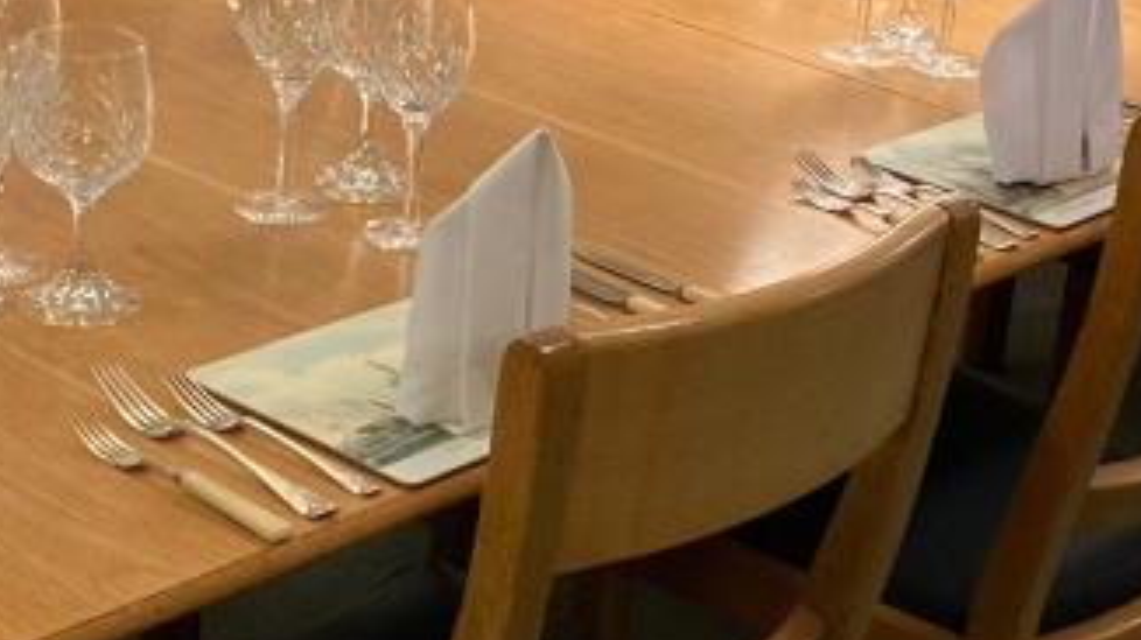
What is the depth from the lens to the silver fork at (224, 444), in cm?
171.5
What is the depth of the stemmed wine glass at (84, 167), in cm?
188.5
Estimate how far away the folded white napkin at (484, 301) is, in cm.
173.3
